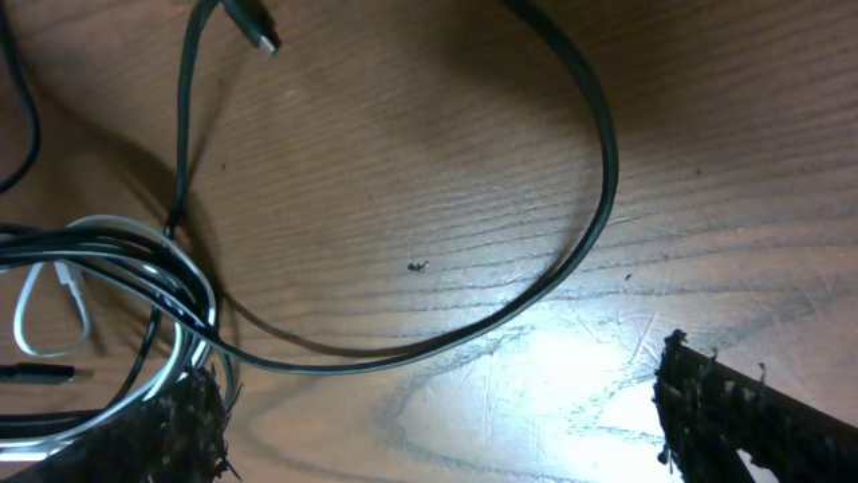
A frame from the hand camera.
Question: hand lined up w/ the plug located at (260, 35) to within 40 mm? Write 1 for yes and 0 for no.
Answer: 0

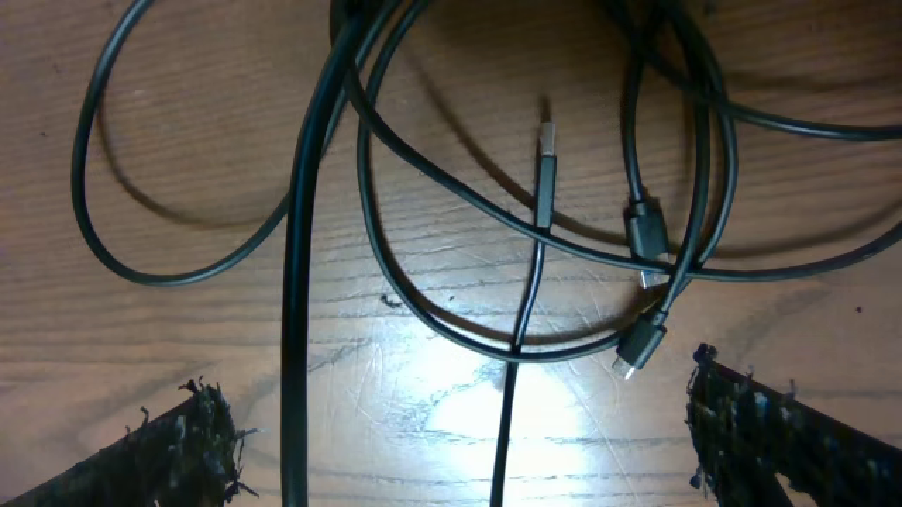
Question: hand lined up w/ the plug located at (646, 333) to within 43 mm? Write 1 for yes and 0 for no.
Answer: 0

